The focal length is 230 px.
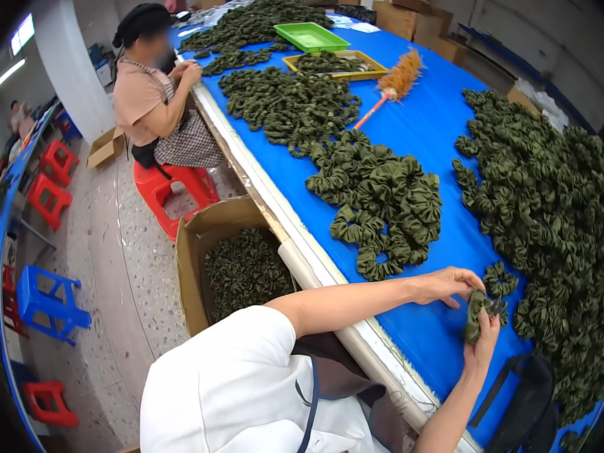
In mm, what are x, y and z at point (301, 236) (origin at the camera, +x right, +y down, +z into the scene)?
(-1, 20, 475)

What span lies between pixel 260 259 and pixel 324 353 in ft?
1.938

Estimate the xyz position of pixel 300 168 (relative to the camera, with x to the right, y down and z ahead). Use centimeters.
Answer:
(-0.3, -14.3, 55.9)

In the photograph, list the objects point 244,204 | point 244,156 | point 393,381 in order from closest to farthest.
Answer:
point 393,381
point 244,156
point 244,204

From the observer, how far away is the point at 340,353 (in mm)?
512

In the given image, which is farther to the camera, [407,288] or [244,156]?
[244,156]

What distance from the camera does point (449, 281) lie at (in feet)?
1.076

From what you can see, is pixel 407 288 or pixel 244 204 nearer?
pixel 407 288

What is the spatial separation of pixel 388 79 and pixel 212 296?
114.0cm

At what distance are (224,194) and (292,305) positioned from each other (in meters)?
1.271

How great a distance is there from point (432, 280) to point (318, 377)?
0.773 ft

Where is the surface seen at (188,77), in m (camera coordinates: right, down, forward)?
(-0.477, -0.605, 0.726)

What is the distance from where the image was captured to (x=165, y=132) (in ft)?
2.493

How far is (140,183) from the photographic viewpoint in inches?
36.07

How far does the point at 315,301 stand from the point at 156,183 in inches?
38.53

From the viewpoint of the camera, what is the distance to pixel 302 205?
1.653 ft

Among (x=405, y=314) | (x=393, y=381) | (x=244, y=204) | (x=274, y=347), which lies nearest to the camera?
(x=274, y=347)

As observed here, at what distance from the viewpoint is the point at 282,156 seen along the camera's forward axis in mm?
584

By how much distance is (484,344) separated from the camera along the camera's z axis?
0.276 meters

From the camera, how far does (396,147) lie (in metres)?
0.593

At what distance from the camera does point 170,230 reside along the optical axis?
4.109 feet

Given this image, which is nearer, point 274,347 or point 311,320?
point 274,347

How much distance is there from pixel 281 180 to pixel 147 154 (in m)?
0.820
